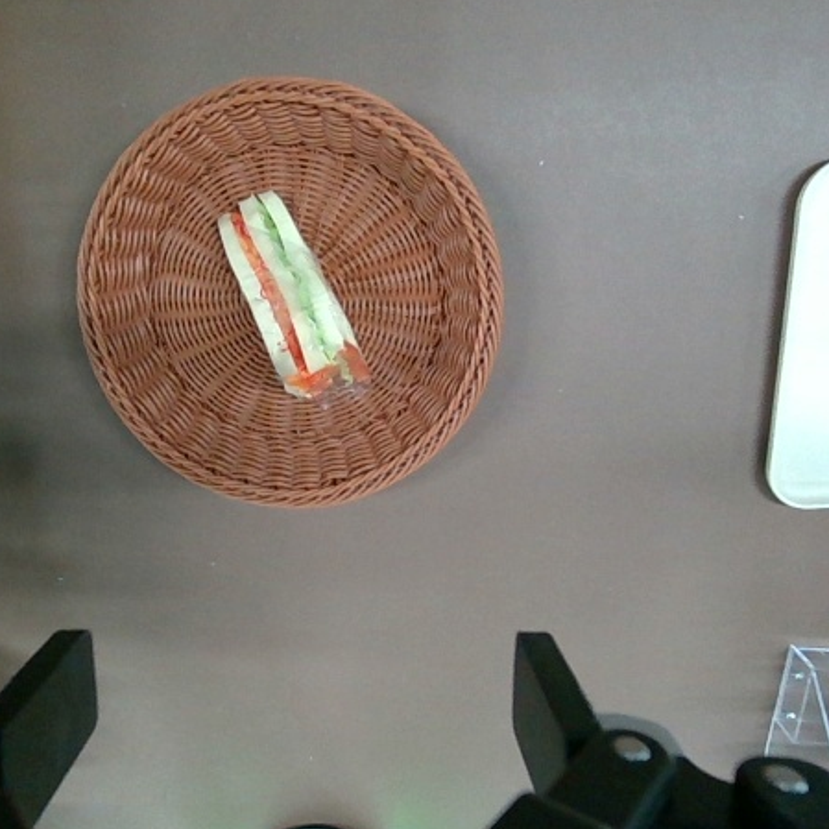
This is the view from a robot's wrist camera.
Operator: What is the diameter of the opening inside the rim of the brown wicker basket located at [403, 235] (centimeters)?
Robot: Approx. 27.5 cm.
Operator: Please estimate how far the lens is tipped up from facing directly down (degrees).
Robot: Approx. 16 deg.
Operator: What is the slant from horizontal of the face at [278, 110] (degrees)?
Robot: Approx. 56 deg.
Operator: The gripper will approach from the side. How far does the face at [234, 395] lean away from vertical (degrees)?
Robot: Approx. 89 deg.
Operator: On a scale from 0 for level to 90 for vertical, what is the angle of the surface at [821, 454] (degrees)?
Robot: Approx. 2 deg.
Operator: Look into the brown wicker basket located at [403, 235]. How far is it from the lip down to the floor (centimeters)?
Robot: Approx. 4.2 cm.
